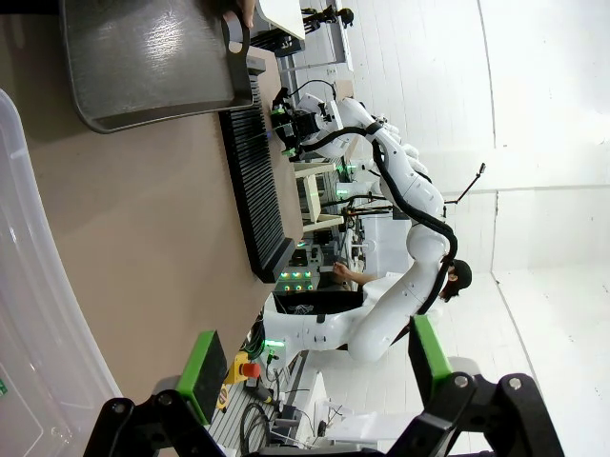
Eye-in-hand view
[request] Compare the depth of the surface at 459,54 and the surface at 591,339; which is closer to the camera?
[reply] The surface at 591,339.
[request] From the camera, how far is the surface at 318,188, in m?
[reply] 2.53 m.
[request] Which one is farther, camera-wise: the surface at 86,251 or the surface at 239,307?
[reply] The surface at 239,307.
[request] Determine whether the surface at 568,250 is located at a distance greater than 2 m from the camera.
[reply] Yes.
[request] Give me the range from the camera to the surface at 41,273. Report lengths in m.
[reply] 0.19 m.
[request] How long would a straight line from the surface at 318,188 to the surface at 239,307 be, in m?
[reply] 1.93 m.
